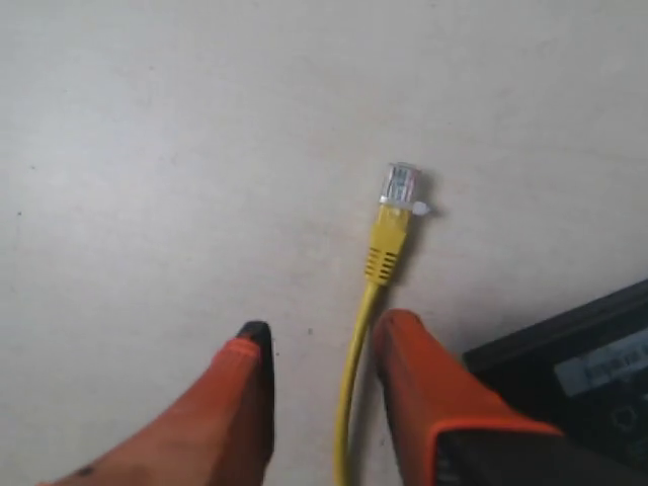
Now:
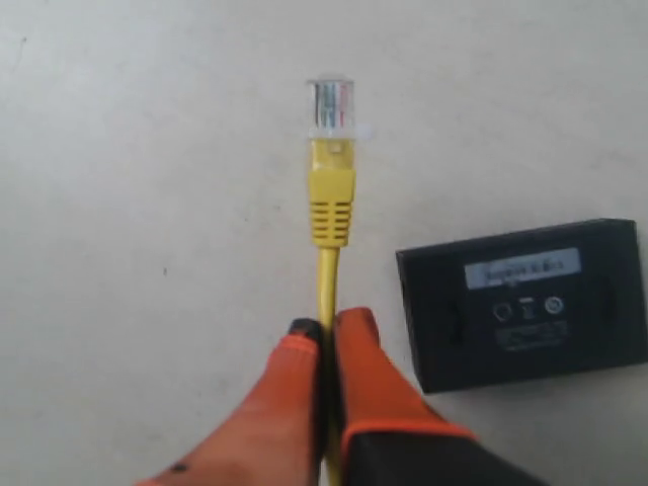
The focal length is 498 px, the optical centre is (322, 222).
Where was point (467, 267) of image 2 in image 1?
[558, 368]
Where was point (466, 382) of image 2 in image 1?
out of view
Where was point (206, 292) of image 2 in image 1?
hidden
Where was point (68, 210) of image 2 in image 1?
[91, 387]
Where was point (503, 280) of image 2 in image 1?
[611, 376]
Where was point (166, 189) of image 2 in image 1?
[185, 341]
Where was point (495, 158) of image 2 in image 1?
[554, 211]
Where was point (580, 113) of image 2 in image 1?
[647, 130]
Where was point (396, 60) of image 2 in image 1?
[400, 131]
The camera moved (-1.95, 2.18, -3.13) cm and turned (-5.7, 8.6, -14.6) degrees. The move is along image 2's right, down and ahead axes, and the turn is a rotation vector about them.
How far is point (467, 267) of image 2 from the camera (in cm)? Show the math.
Same point in image 1: (558, 368)
Lens distortion: small
Without the rotation = (558, 368) rotated by (5.7, -8.6, 14.6) degrees = (434, 351)
Shift in y = 351 − 267 = 84 px
Pixels from centre = 351 − 222 = 129 px
Depth = (focal length × move down − pixels from centre × move ahead) / shift = (498 × 2.18 − 129 × (-3.13)) / 84 = (1085.64 − (-403.77)) / 84 = 1489.41 / 84 = 17.7 cm
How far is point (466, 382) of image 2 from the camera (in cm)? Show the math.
Same point in image 1: out of view, so can't triangulate
Depth by eye ≈ 18.4 cm
